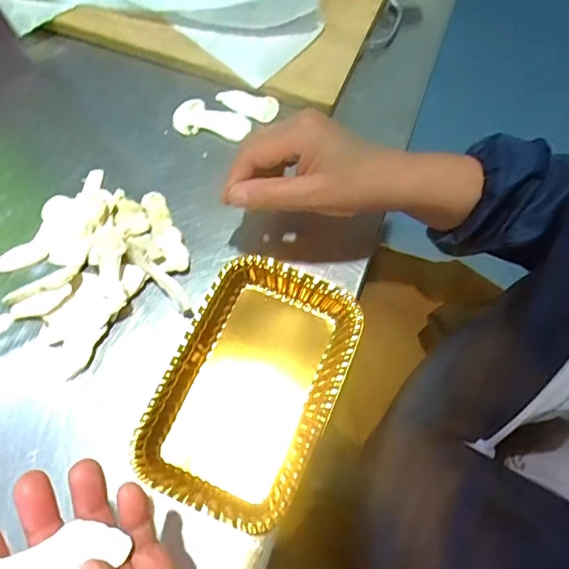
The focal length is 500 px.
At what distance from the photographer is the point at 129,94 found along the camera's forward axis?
0.52 m

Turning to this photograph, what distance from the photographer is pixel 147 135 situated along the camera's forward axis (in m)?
0.49

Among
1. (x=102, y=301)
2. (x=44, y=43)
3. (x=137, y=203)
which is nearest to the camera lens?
(x=102, y=301)

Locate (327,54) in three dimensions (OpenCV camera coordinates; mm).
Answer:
(50, -264, 571)

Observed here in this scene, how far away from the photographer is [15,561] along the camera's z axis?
0.22 m

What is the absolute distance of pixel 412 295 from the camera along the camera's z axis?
1.636 feet

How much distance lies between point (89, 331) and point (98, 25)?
347mm

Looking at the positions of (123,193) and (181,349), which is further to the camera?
(123,193)

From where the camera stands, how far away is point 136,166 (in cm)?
47.6

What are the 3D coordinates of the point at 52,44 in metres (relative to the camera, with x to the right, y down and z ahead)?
(-0.251, -0.260, 0.537)

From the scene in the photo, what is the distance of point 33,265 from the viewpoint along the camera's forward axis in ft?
1.42

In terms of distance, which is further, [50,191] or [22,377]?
[50,191]

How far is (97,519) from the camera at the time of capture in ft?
0.80

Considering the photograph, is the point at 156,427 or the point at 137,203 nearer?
the point at 156,427

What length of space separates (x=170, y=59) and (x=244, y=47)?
7.9cm

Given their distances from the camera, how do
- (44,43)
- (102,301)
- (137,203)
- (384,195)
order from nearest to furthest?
(384,195)
(102,301)
(137,203)
(44,43)

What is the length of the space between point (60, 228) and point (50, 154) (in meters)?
0.09

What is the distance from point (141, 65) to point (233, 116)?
0.13m

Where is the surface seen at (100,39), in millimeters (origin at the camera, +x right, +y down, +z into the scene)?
(-200, -265, 538)

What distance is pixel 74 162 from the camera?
476mm

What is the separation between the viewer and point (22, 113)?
1.645ft

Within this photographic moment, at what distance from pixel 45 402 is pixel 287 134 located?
0.28 metres

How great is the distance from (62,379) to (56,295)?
6.8 centimetres
